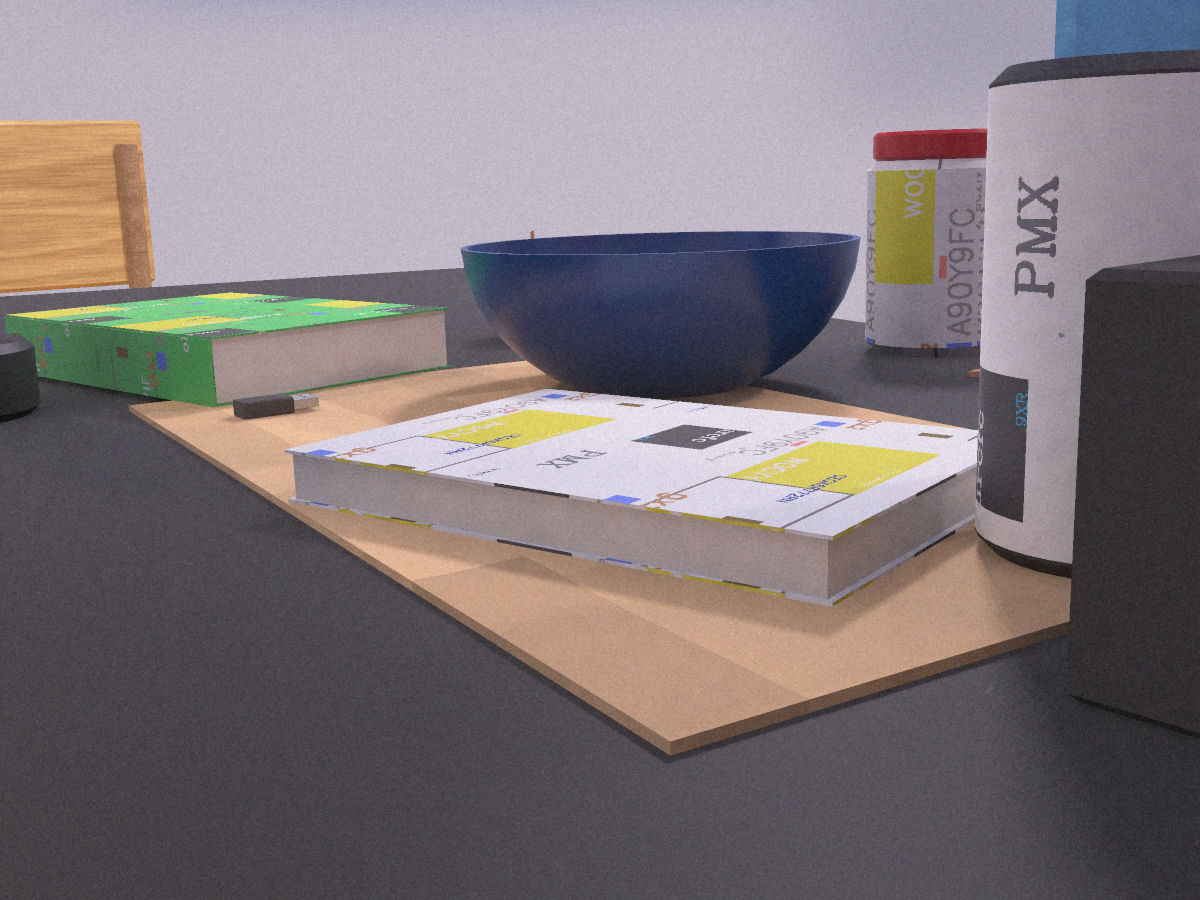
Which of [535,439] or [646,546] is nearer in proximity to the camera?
[646,546]

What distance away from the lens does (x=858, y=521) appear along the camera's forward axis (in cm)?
30.6

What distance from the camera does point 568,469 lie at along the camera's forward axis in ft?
1.211

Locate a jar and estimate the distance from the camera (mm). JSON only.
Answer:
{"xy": [926, 242], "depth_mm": 677}

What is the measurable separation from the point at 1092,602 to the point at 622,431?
0.202 meters

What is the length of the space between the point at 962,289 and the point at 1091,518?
46.5cm

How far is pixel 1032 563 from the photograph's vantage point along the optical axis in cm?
31.7

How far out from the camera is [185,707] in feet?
0.849

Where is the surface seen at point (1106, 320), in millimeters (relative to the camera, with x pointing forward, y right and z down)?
(230, 90, -23)

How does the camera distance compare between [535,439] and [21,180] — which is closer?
[535,439]

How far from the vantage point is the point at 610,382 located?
566 mm

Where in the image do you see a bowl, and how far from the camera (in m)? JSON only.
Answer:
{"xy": [661, 305], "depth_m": 0.524}

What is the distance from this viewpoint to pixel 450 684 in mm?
266

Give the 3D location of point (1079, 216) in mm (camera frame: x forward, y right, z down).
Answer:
(292, 109, -53)

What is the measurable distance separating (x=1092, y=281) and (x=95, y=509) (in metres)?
0.321

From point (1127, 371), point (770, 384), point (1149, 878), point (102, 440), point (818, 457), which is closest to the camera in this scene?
point (1149, 878)

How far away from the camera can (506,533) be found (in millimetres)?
359

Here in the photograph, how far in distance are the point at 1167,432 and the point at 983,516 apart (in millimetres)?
109

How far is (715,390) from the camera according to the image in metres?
0.579
